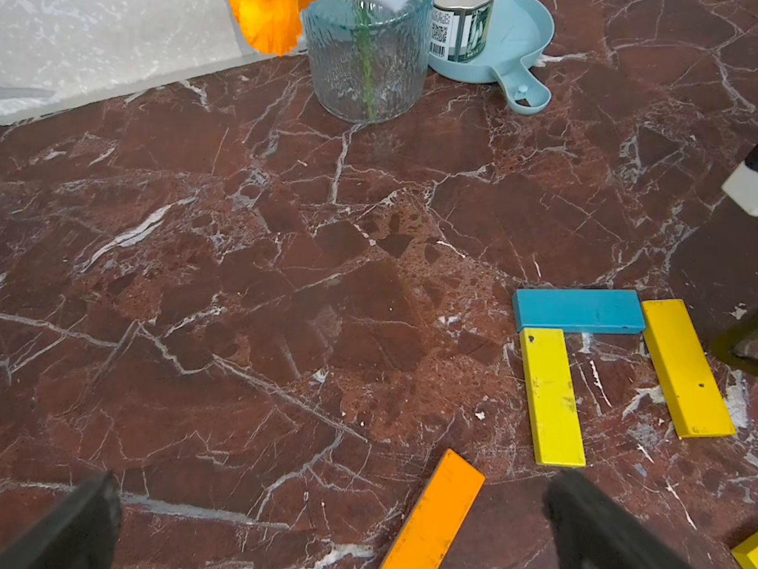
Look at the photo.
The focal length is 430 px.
In this picture, the blue block seen at (565, 309) is left of the gripper or right? Answer in a sentence.
=> Aligning the TCP with the blue block seen at (565, 309) requires a shift to the right.
In this picture, the joined yellow block seen at (543, 350) is left of the gripper or right? Answer in a sentence.
=> Aligning the TCP with the joined yellow block seen at (543, 350) requires a shift to the right.
In this picture, the orange block seen at (415, 555) is left of the gripper or right? Answer in a sentence.
=> Aligning the TCP with the orange block seen at (415, 555) requires a shift to the right.
would 96mm of forward travel leave the gripper short of the joined yellow block seen at (543, 350)
Return a boolean.
=> true
In the tool frame, where vertically is the orange block seen at (415, 555) compared with the gripper's line of pointing? Answer in a sentence.
=> From the hand camera's perspective, the orange block seen at (415, 555) is offset from the gripper centerline by 199mm down.
how much further forward from the gripper tips to the blue block seen at (565, 309)
Answer in a sentence.
=> Along the gripper's pointing direction, the blue block seen at (565, 309) lies ahead of the fingertips by 216mm.
